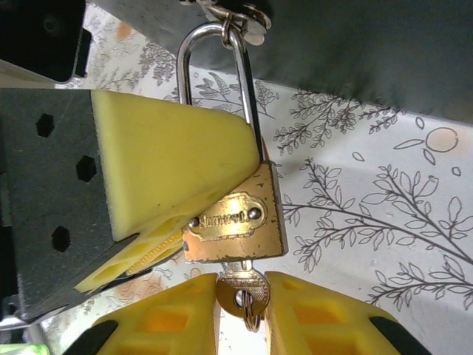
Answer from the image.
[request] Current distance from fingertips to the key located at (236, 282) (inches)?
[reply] 0.5 in
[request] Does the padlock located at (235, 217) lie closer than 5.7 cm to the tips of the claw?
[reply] yes
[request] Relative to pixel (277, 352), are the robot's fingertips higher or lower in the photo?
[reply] higher
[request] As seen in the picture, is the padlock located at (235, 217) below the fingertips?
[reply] no
